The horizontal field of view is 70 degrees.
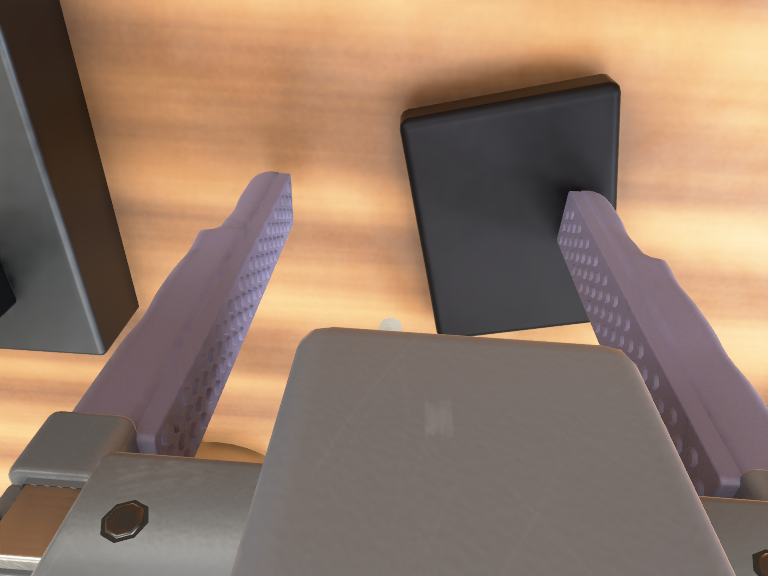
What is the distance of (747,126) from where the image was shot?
16.1cm

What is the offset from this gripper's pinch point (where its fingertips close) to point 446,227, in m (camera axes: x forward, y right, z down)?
(0.003, 0.006, 0.006)

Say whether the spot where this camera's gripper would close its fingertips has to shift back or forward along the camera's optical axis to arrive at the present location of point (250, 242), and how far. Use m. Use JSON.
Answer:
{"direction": "back", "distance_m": 0.039}

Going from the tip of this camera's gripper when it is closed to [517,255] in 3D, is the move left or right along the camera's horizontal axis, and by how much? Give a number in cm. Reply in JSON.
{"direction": "right", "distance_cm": 2.9}

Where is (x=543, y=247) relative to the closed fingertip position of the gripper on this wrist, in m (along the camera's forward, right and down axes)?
(0.005, 0.037, 0.012)

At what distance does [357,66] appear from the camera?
6.21 inches

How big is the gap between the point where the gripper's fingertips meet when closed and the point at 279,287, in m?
0.067

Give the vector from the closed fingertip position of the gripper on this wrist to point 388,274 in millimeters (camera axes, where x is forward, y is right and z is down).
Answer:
(30, -11, 20)

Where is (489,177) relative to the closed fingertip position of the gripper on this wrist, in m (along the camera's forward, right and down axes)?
(-0.007, 0.018, -0.008)

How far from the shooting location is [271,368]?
22.5 cm

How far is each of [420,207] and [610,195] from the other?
0.182ft

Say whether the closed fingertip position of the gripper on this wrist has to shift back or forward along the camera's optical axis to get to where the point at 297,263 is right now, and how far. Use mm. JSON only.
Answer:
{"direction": "forward", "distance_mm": 30}

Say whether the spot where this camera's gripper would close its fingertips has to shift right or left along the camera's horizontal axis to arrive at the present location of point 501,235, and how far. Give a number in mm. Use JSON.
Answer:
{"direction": "right", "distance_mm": 23}

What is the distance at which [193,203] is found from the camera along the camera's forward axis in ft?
0.607

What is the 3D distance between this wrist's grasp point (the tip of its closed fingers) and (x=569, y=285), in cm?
5.4

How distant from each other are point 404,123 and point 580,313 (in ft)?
0.285

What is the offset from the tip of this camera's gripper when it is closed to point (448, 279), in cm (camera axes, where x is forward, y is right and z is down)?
(1.4, 0.8, 2.2)

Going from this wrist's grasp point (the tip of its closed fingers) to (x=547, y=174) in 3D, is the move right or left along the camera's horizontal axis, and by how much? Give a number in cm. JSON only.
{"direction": "right", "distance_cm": 3.4}

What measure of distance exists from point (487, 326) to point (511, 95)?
7.6cm

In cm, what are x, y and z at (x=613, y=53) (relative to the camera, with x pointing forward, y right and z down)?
(15.2, 6.3, -6.5)
